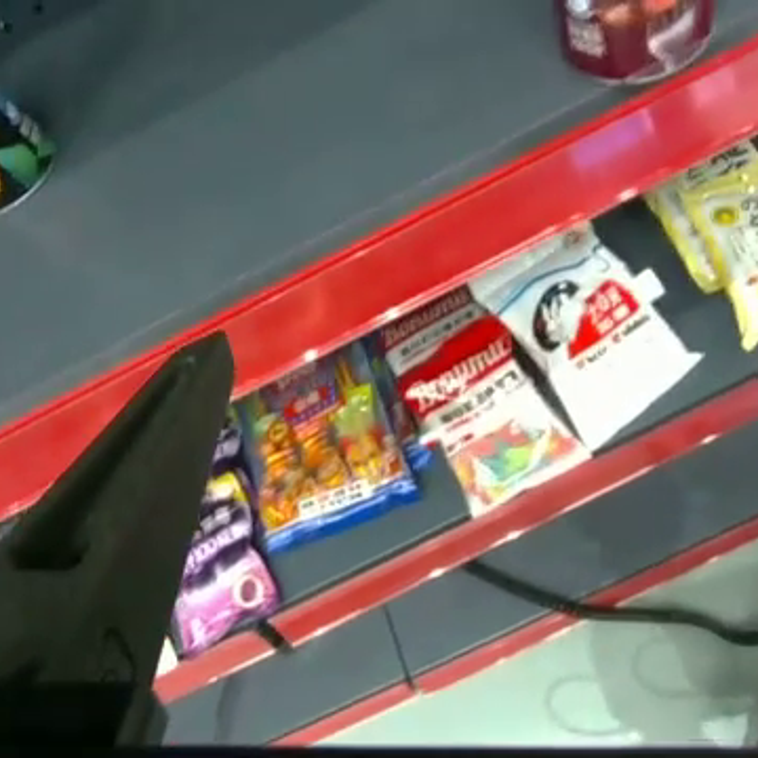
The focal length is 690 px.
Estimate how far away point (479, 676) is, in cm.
106.6
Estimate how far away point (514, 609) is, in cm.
101.0
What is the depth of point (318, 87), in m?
0.34
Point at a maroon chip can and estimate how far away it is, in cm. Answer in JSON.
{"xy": [632, 41], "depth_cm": 26.5}
